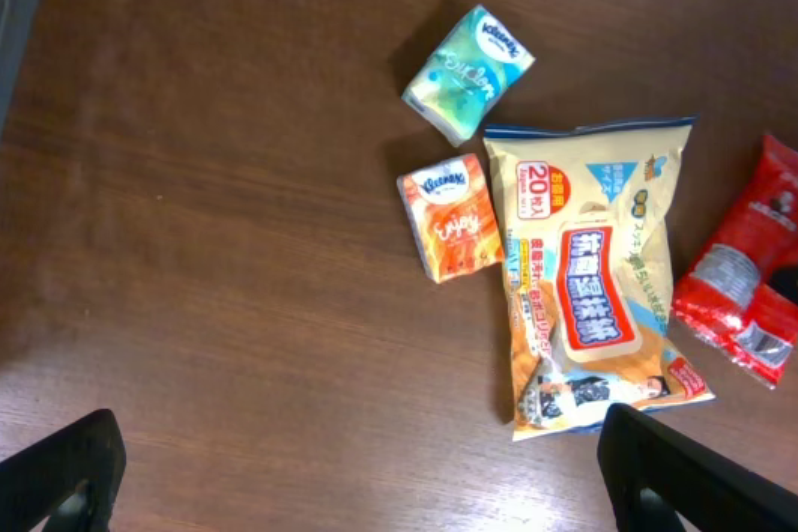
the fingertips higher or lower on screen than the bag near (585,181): Lower
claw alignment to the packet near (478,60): Right 71 millimetres / up 51 millimetres
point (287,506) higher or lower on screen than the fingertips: Lower
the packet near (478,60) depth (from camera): 308 millimetres
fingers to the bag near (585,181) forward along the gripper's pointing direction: 240 millimetres
